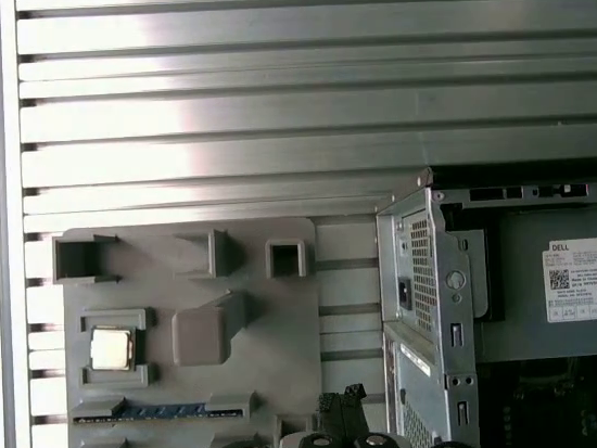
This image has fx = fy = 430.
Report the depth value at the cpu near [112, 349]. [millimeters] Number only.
355
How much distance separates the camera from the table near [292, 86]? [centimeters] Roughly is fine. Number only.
39
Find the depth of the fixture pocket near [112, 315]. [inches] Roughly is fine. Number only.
14
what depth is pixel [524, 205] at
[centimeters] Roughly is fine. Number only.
21
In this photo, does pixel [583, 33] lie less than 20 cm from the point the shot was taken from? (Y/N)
N.
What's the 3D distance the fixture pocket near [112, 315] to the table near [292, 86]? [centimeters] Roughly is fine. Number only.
25
